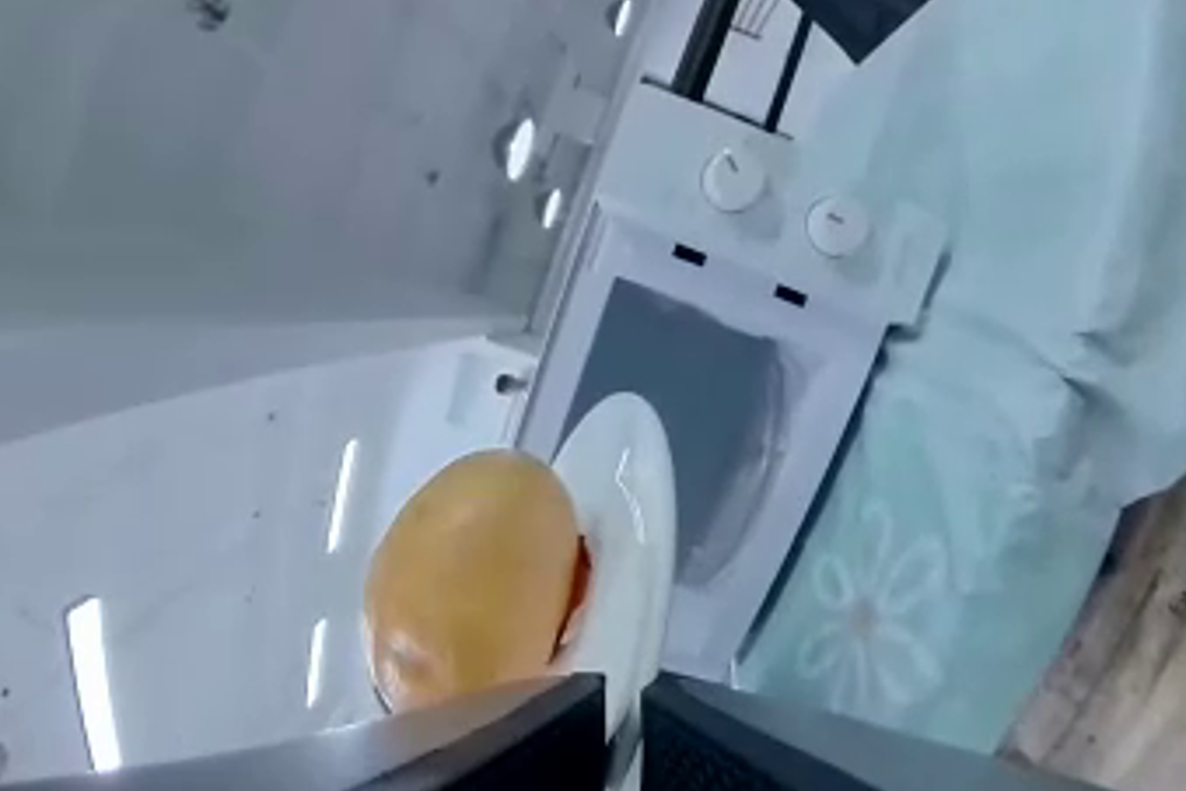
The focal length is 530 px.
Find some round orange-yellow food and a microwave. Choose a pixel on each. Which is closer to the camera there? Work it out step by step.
Round orange-yellow food: pixel (470, 589), depth ≈ 14.4 cm
Microwave: pixel (739, 285), depth ≈ 37.4 cm
Depths: 14.4 < 37.4
Answer: round orange-yellow food
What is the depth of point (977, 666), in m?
0.25
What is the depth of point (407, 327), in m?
3.19
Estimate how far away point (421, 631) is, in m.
0.14
